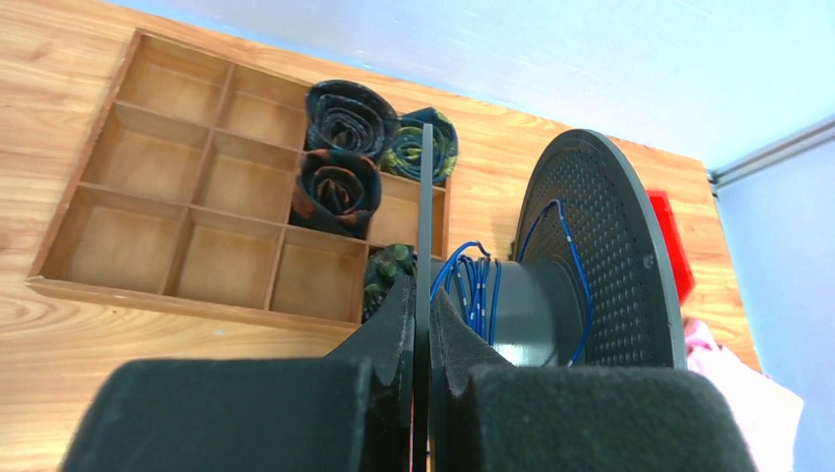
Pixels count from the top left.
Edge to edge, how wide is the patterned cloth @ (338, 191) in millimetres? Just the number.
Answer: 85
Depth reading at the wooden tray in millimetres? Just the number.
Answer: 406
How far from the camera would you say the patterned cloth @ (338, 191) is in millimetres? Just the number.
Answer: 447
